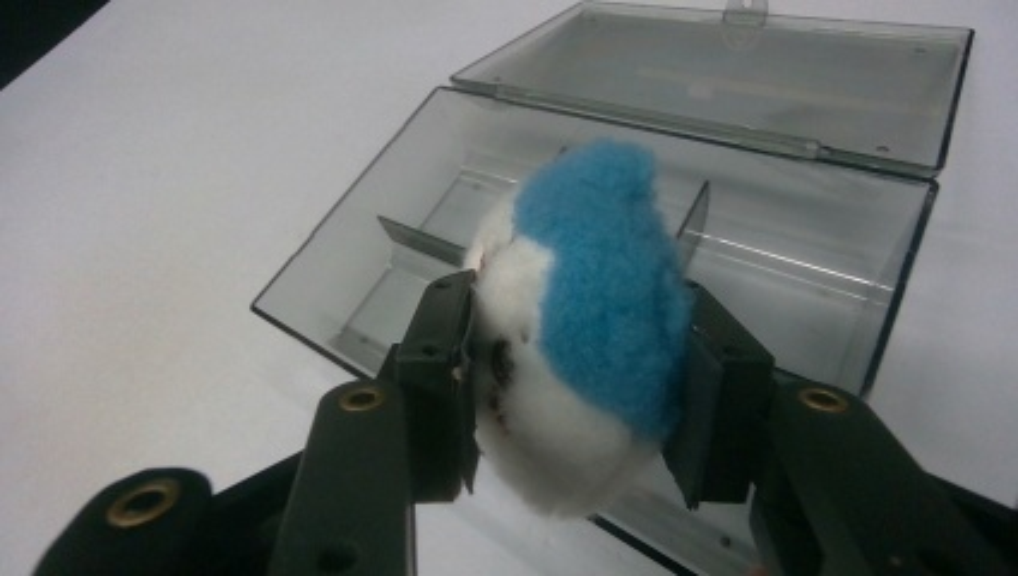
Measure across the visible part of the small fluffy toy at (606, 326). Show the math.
Real span ≈ 3.5 cm
Endpoints: (477, 337), (688, 320)
Span in the image = √((688 − 477)² + (337 − 320)²) = 212 px
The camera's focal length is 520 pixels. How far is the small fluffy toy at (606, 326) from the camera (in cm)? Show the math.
Distance = focal length × real span / span in the image = 520 × 3.5 / 212 = 8.6 cm
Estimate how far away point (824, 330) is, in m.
0.171
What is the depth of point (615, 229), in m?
0.084
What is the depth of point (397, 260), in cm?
23.7
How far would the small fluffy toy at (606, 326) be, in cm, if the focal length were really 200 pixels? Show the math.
Distance = focal length × real span / span in the image = 200 × 3.5 / 212 = 3.3 cm
